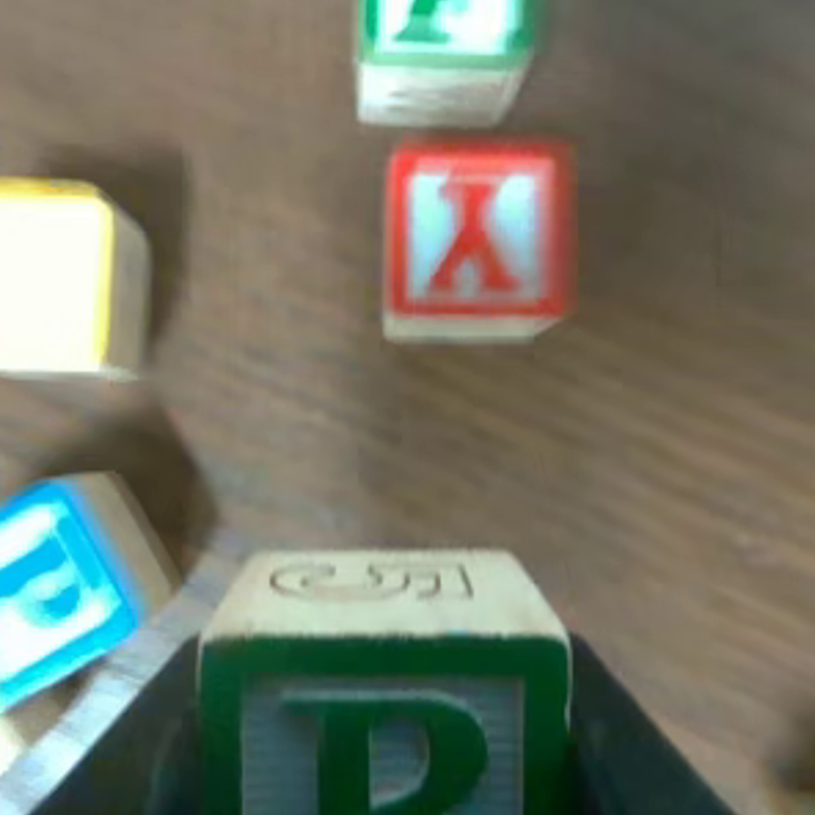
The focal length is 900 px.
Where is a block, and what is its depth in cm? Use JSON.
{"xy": [386, 653], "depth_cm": 7.3}
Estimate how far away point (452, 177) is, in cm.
15.3
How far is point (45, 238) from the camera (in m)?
0.153
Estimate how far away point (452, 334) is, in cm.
17.6
